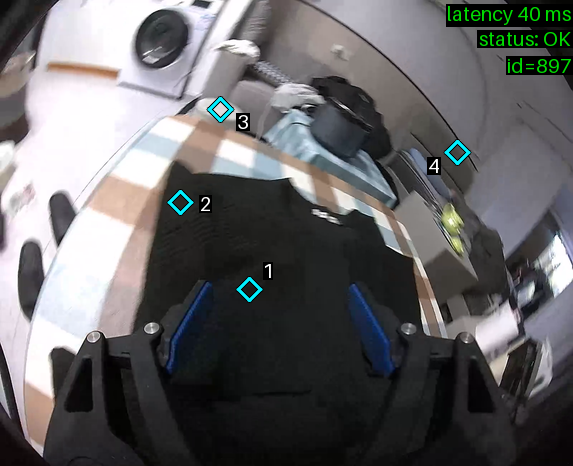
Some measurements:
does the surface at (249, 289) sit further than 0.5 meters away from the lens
no
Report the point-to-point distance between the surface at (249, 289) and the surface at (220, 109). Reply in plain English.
The vector from the surface at (249, 289) to the surface at (220, 109) has a length of 1.489 meters.
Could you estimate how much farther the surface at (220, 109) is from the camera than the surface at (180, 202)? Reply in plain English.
In this image, the surface at (220, 109) is behind the surface at (180, 202) by roughly 1.094 meters.
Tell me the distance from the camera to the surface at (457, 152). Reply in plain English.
From the lens, the surface at (457, 152) is about 2.443 meters away.
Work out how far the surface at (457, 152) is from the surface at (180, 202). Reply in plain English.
The distance separating the surface at (457, 152) and the surface at (180, 202) is roughly 3.755 meters.
